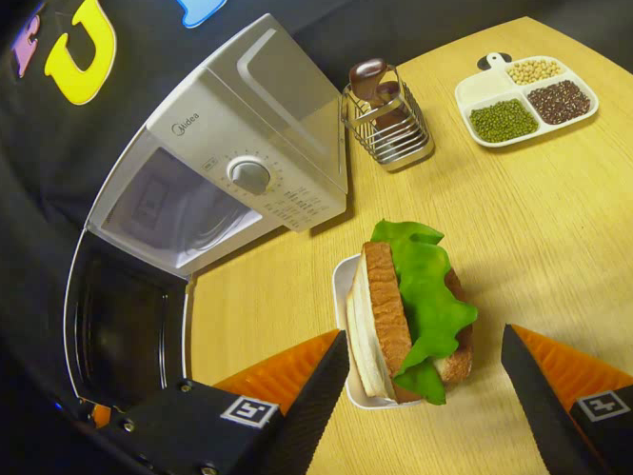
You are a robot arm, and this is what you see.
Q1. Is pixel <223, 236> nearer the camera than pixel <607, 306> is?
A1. No

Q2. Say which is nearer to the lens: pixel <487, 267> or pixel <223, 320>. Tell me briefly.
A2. Pixel <487, 267>.

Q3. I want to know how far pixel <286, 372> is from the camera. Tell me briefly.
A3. About 12 centimetres.

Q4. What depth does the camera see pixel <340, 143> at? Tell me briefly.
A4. 41 centimetres from the camera.

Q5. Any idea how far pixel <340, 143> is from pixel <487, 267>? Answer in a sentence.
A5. They're about 28 centimetres apart.

